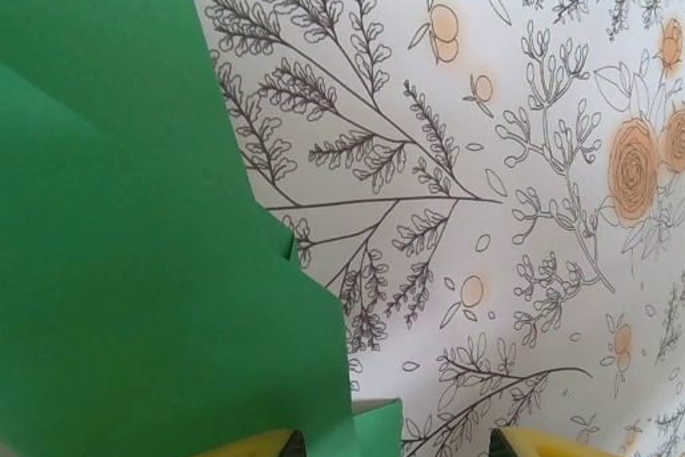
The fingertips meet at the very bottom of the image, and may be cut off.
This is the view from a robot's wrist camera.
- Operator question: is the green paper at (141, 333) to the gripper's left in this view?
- yep
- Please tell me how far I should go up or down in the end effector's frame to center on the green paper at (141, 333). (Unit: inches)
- Just 1.1 inches up.
